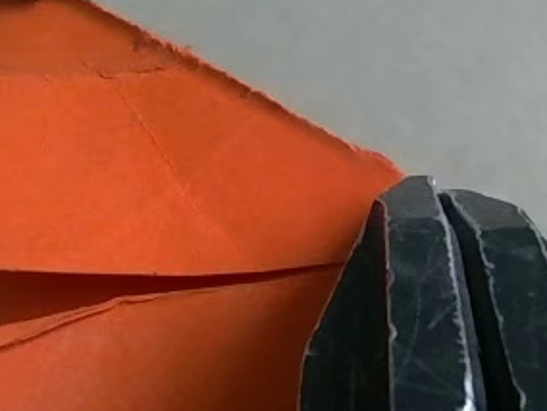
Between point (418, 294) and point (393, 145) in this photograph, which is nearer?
point (418, 294)

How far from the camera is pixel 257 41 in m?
0.12

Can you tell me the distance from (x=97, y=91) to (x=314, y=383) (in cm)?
6.8

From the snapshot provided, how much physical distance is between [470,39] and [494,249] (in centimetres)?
5.4

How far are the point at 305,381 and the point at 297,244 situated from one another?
3.9 cm

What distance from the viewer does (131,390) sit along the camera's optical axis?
0.315ft

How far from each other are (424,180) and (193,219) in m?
0.03

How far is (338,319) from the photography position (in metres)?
0.07

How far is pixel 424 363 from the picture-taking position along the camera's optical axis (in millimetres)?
63

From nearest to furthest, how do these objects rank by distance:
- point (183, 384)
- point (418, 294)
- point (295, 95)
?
point (418, 294) → point (183, 384) → point (295, 95)

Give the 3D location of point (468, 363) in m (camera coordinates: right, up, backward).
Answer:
(0.016, -0.013, -0.063)

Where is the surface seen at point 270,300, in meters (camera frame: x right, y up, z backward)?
(0.000, -0.012, -0.101)

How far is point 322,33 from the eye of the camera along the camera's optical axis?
12.3cm

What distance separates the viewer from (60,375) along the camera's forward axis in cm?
9.7

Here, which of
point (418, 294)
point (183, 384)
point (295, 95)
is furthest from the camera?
point (295, 95)

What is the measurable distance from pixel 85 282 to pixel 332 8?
5.8cm

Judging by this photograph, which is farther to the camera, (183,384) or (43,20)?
(43,20)

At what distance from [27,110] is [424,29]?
0.06 m

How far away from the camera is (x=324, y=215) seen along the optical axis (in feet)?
0.35

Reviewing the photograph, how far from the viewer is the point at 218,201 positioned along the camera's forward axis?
0.11 meters

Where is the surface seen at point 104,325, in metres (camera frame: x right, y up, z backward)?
(-0.020, -0.014, -0.100)

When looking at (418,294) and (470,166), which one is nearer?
(418,294)

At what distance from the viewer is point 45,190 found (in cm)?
10.8
